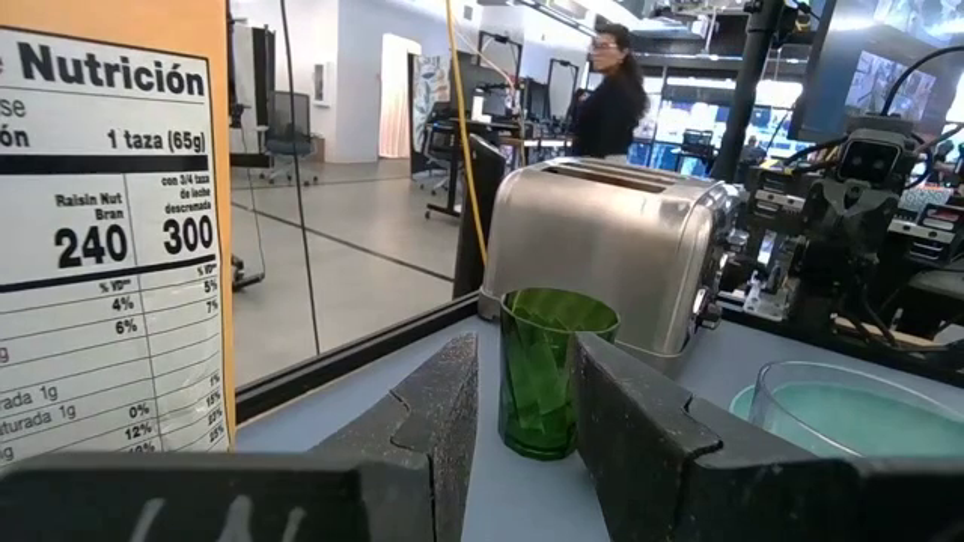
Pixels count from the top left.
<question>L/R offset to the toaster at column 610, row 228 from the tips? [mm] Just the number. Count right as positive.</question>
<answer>115</answer>
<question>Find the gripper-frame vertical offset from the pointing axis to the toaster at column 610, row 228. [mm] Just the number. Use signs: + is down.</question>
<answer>67</answer>
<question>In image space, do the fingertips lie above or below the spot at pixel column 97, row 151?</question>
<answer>below</answer>
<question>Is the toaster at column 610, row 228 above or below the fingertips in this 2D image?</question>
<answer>above</answer>
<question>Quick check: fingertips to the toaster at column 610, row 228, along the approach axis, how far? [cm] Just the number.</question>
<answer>38.5</answer>
